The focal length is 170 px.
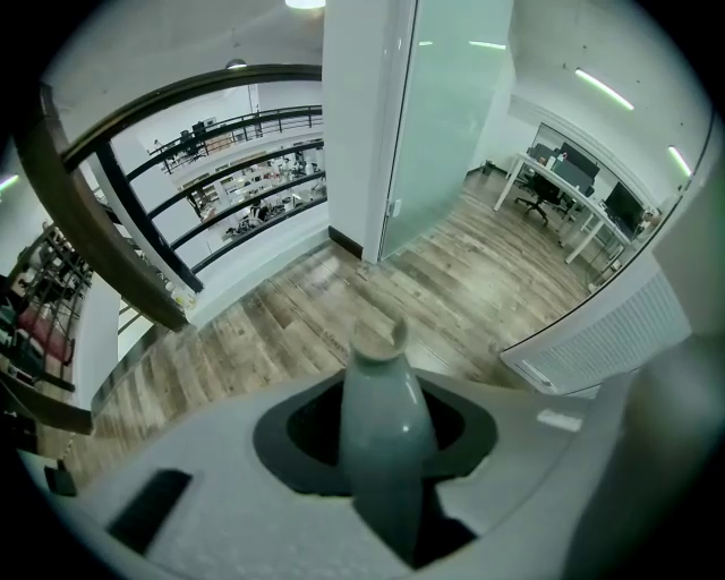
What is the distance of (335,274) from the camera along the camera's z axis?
102.5 cm

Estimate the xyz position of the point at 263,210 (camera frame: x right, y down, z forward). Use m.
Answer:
(-2.894, -2.094, 4.092)

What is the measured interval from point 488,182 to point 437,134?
319.6 centimetres

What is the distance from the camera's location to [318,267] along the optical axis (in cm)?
104.8

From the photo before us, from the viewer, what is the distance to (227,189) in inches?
160.96

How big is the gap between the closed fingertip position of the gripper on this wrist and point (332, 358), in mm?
707

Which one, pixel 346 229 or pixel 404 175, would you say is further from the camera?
pixel 346 229

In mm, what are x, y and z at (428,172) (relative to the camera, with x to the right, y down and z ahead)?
(337, -628, 823)

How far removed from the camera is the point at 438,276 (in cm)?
108.0

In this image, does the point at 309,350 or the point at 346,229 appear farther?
the point at 346,229

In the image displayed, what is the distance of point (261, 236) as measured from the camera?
1.051 meters

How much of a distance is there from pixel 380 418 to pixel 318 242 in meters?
1.211

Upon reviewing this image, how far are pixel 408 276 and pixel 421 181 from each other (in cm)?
56.6

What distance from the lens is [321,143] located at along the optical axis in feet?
2.692

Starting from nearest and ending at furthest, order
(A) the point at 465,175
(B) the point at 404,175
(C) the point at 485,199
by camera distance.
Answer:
1. (B) the point at 404,175
2. (A) the point at 465,175
3. (C) the point at 485,199

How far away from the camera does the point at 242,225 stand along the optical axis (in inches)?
175.84

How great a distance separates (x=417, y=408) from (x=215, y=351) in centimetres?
104.2

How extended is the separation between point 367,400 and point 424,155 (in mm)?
973

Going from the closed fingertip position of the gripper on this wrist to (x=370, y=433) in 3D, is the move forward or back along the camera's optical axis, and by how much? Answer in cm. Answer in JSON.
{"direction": "back", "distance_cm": 4.7}

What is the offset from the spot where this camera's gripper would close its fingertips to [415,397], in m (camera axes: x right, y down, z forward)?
(0.015, 0.001, -0.037)

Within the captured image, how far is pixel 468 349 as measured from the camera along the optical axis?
31.45 inches

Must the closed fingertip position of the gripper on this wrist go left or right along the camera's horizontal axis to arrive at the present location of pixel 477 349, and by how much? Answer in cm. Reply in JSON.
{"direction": "right", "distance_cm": 57.9}

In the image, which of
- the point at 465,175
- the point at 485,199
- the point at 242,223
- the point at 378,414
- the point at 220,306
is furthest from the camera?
the point at 242,223

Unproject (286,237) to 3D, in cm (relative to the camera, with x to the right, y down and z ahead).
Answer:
(-54.6, -32.3, 105.6)

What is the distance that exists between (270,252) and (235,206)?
341 millimetres

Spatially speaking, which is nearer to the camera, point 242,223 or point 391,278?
point 391,278

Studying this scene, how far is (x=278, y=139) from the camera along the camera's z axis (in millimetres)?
4487
